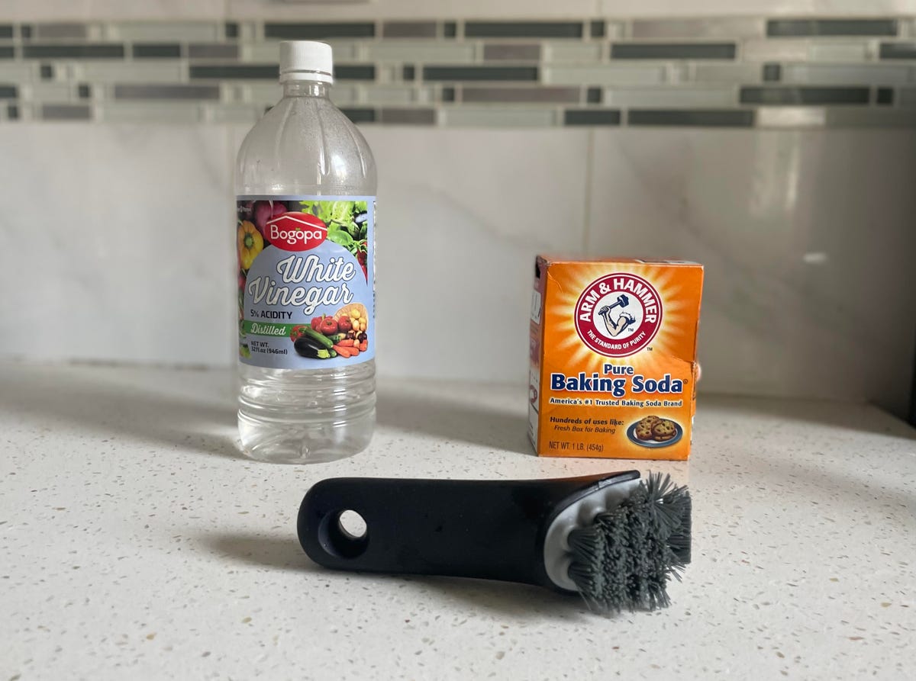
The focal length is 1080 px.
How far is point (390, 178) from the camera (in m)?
0.905
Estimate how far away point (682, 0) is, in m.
0.852
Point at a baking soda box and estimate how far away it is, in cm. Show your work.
Position in the image: (613, 358)
Edges: (605, 457), (622, 259)
Size in pixels = sqrt((622 - 605)^2 + (457 - 259)^2) = 199 px
Real size ≈ 12.7 cm
Distance = focal length * real size / size in pixels = 1080 * 12.7 / 199 = 68.9 cm
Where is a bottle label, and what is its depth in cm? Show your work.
Position in the image: (305, 280)
Edges: (303, 196), (307, 368)
Size in pixels = sqrt((307 - 303)^2 + (368 - 196)^2) = 172 px
Real size ≈ 10.7 cm
Distance = focal length * real size / size in pixels = 1080 * 10.7 / 172 = 67.2 cm
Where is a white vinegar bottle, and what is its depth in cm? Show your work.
Position in the image: (305, 272)
Edges: (305, 41), (305, 462)
Size in pixels = 462 - 41 = 421 px
Real size ≈ 26.8 cm
Distance = focal length * real size / size in pixels = 1080 * 26.8 / 421 = 68.8 cm
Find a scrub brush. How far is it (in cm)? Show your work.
Position in the image: (512, 531)
Edges: (301, 520), (688, 542)
Size in pixels = sqrt((688 - 301)^2 + (542 - 520)^2) = 388 px
Real size ≈ 18.6 cm
Distance = focal length * real size / size in pixels = 1080 * 18.6 / 388 = 51.8 cm
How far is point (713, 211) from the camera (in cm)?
87.6
